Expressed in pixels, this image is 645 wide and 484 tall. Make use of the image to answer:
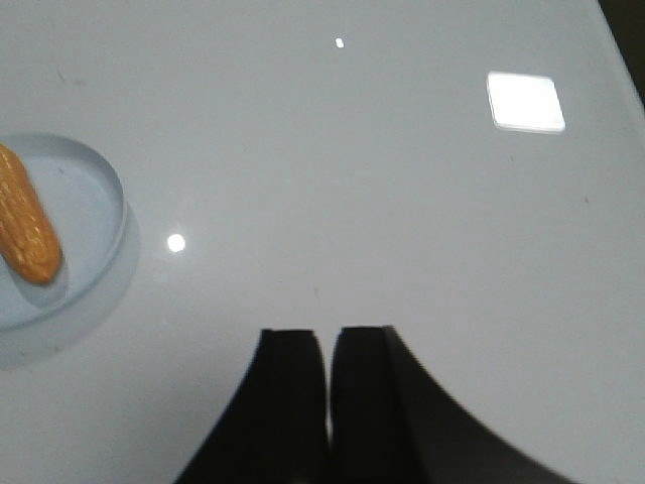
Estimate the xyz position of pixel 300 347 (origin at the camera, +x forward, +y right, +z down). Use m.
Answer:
(0.101, -0.004, 0.024)

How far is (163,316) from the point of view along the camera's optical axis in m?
0.391

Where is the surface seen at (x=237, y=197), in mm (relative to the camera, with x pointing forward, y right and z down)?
(458, -76, -31)

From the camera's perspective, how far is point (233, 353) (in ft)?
1.242

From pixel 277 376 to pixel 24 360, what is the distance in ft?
1.154

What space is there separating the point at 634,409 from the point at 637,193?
0.222m

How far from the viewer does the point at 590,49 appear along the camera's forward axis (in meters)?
0.615

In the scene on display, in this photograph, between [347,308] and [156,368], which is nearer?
[156,368]

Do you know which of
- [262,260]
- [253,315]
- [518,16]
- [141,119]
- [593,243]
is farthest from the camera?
[518,16]

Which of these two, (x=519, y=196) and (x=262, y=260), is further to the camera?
(x=519, y=196)

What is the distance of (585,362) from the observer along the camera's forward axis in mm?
394

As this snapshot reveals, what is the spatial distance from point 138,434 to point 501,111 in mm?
466

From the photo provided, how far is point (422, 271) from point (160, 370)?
22.5 cm

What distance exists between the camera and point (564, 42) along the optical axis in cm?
61.9

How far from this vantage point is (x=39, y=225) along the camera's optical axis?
15.43 inches

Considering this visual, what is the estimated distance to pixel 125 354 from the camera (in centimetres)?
37.3

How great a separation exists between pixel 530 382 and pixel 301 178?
0.853 feet

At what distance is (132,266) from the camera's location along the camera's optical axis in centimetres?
41.3

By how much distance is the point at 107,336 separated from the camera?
0.380 metres

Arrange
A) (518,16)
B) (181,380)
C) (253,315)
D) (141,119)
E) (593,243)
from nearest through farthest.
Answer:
(181,380) → (253,315) → (593,243) → (141,119) → (518,16)

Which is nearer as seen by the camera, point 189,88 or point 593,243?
point 593,243

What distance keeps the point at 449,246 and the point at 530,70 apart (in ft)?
0.914

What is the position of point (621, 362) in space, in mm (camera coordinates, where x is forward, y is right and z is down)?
(396, 239, 105)
